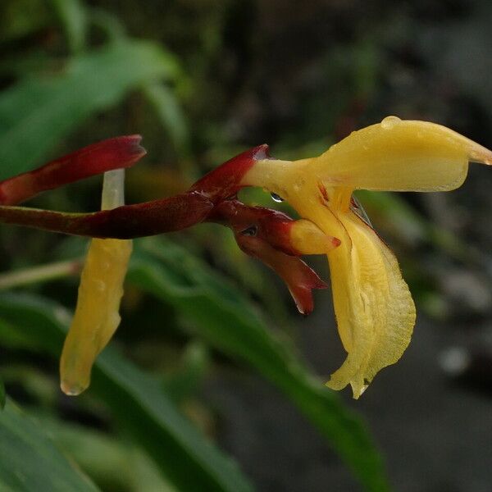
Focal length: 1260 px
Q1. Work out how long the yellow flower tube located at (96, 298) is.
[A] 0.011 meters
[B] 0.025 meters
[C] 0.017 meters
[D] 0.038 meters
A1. [D]

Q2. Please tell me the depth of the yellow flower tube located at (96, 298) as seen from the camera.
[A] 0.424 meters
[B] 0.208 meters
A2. [B]

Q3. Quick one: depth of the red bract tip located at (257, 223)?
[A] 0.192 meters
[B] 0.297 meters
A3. [A]

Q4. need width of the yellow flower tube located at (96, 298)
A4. 0.007 meters

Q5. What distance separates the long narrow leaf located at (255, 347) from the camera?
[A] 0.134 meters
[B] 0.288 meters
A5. [B]

